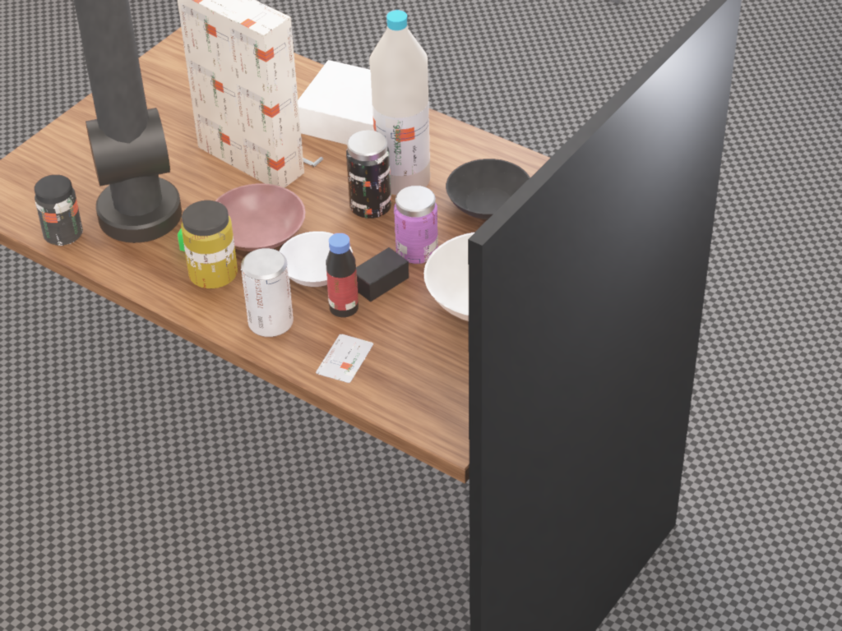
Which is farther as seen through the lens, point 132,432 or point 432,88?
point 432,88

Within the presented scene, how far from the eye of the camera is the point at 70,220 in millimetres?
2671

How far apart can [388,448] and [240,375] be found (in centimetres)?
36.4

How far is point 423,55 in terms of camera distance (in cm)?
263.2

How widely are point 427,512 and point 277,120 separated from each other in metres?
0.915

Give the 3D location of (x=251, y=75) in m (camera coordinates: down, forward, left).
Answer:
(-0.365, 2.655, 0.259)

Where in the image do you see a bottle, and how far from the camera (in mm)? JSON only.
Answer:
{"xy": [341, 277], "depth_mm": 2518}

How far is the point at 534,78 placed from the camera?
4240 mm

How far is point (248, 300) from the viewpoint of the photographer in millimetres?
2507

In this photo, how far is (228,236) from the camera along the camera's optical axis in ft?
8.434

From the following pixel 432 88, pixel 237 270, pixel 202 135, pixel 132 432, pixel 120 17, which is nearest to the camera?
pixel 120 17

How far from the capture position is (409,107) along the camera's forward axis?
2.653 meters

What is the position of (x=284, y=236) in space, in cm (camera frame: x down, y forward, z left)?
(-12.3, 269.7, 21.1)

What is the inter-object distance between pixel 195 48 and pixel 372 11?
1.798 metres

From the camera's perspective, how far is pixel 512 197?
6.876ft

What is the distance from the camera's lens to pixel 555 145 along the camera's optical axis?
4051mm

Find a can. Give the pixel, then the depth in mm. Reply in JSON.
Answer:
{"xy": [267, 292], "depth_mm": 2481}

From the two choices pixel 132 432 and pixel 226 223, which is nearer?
pixel 226 223

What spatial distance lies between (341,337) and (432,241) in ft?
0.706
